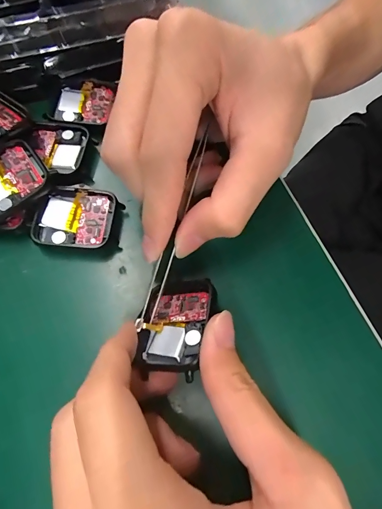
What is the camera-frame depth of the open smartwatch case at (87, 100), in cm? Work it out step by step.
Opposite edges: (57, 103), (113, 103)
Physical span across the line of sight: about 3.7 cm
Span in pixels = 113 - 57 = 56 px
Focal length: about 310 px
Depth = focal length * physical span / span in pixels = 310 * 3.7 / 56 = 20.5 cm
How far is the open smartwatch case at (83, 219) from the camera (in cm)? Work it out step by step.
Opposite edges: (32, 220), (121, 220)
Physical span across the line of sight: about 4.9 cm
Span in pixels = 121 - 32 = 89 px
Depth = focal length * physical span / span in pixels = 310 * 4.9 / 89 = 17.1 cm
